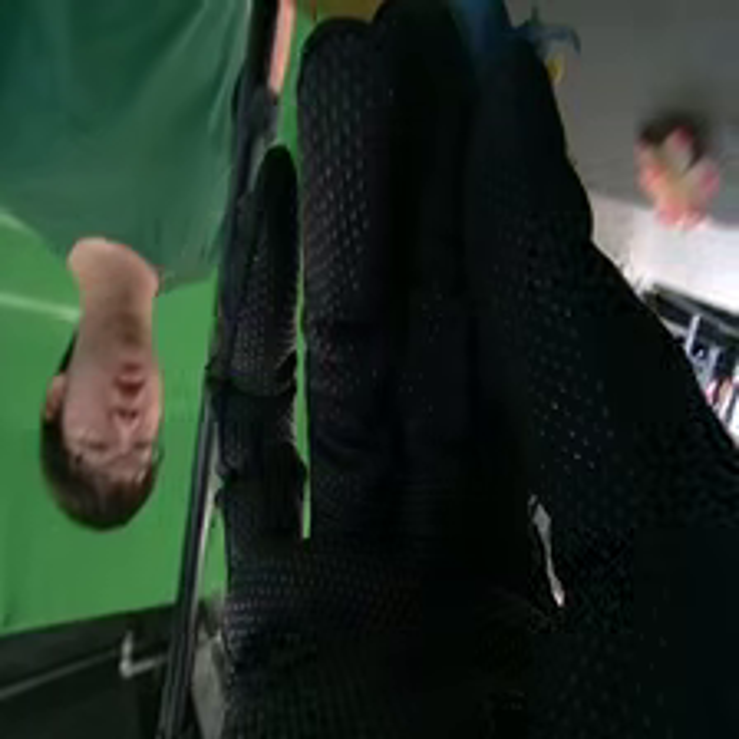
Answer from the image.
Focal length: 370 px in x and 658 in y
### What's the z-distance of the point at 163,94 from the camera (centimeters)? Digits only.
56.6

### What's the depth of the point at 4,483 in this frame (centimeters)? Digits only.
103.5

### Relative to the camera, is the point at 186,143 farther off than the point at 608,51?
yep

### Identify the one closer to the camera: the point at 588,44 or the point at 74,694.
point at 588,44

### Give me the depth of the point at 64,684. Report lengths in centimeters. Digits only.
215.1

